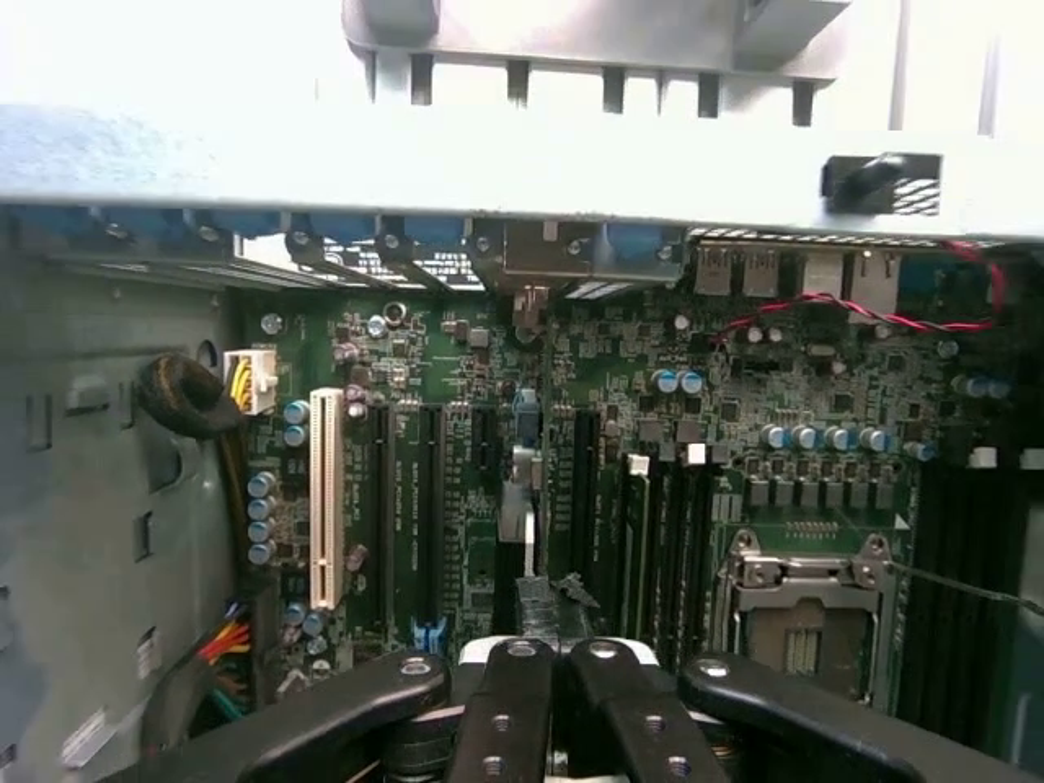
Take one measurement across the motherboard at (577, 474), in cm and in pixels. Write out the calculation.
Physical span ≈ 27.2 cm
Edge pixels: (250, 468), (917, 482)
Span in the image = √((917 - 250)² + (482 - 468)²) = 667 px
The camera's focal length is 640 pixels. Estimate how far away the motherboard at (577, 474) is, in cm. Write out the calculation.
Depth = focal length · physical span / span in the image = 640 · 27.2 / 667 = 26.1 cm
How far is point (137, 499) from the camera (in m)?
0.196
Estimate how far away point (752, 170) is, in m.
0.103
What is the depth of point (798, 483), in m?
0.258
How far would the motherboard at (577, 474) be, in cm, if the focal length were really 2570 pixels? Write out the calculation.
Depth = focal length · physical span / span in the image = 2570 · 27.2 / 667 = 104.8 cm
